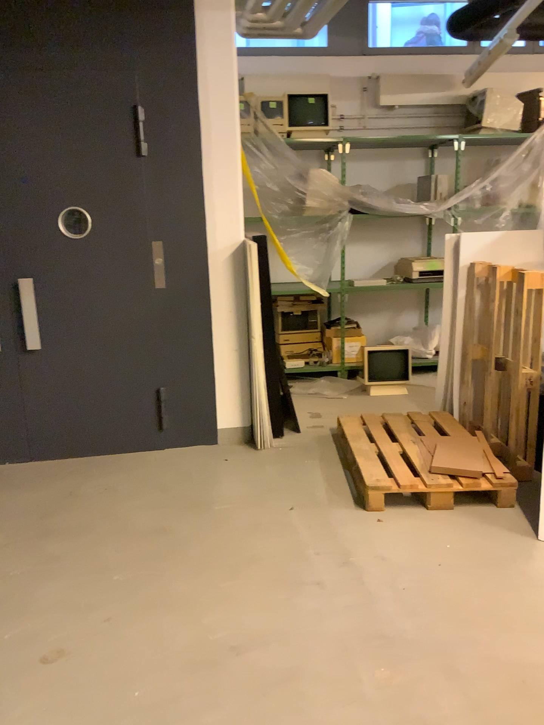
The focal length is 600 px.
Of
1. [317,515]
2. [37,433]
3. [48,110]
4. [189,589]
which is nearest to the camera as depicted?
[189,589]

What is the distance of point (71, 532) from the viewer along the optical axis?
121 inches

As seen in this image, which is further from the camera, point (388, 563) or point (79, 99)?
point (79, 99)

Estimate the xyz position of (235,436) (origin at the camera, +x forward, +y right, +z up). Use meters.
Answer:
(4.29, -0.25, -0.58)

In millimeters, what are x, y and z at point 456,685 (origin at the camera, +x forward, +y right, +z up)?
(1993, 613, -1094)

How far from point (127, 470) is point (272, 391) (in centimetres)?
112

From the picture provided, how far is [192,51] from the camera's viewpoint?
11.9 ft

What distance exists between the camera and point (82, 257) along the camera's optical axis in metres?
3.82

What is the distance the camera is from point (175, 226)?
387 centimetres

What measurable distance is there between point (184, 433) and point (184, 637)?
200 cm

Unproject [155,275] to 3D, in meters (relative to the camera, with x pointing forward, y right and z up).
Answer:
(3.92, -0.75, 0.52)

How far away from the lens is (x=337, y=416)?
14.5 ft

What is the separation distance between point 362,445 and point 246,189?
1.80 metres

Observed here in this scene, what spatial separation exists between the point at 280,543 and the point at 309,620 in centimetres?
59

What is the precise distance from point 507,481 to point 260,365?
5.63ft

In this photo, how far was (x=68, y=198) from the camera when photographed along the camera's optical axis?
3729mm

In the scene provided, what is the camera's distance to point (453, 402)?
436 centimetres

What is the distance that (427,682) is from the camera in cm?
201

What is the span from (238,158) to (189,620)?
274 centimetres

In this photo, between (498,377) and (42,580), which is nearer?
(42,580)

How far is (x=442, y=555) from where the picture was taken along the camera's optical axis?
9.01 feet

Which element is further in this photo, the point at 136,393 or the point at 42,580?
the point at 136,393

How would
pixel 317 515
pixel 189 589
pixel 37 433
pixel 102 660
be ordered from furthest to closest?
pixel 37 433
pixel 317 515
pixel 189 589
pixel 102 660
